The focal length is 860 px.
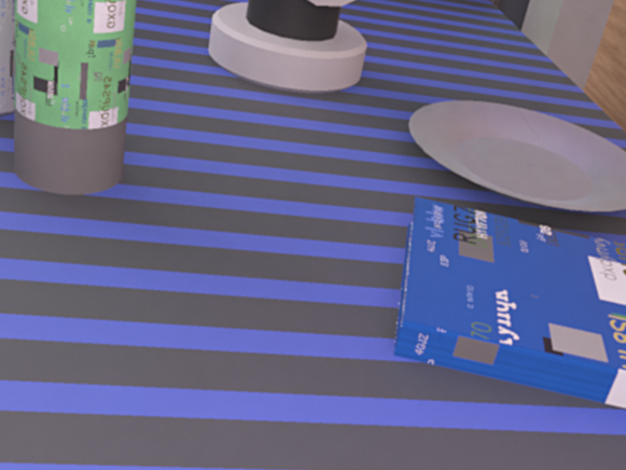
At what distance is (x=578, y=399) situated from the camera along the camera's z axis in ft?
1.317

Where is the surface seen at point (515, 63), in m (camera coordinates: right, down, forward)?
(0.210, -0.178, 0.879)

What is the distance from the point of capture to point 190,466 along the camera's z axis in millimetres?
327

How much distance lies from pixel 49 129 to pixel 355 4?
0.568 metres

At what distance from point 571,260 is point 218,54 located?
0.353 m

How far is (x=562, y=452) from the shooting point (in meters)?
0.367

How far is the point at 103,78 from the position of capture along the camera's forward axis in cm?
46.0

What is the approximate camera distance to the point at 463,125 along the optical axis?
0.665 meters

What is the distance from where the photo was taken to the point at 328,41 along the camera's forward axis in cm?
70.4

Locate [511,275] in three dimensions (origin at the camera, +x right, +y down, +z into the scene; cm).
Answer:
(10.5, 2.1, 45.2)

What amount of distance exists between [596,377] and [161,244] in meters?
0.229

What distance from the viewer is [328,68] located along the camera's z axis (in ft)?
2.242

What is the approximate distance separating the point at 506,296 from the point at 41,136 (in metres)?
0.260

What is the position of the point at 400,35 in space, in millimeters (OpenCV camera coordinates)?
(91, -208, 890)

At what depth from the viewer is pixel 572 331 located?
0.414 m

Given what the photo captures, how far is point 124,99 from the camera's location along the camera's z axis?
1.581ft
